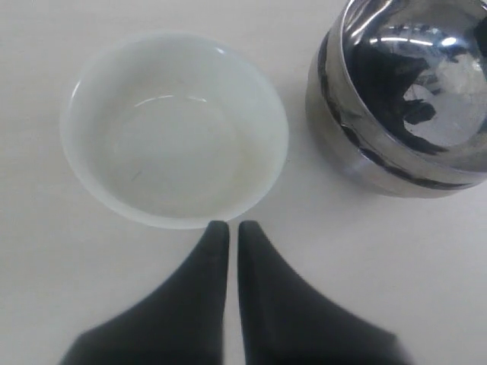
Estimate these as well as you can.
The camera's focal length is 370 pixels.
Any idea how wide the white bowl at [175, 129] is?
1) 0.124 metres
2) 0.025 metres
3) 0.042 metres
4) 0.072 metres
1
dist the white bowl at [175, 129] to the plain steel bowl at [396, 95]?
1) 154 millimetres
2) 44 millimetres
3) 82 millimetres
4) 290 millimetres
1
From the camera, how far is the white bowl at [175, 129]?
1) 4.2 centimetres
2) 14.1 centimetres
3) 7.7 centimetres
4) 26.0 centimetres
4
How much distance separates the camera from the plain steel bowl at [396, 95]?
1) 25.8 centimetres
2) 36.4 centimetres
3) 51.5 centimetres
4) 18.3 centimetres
1
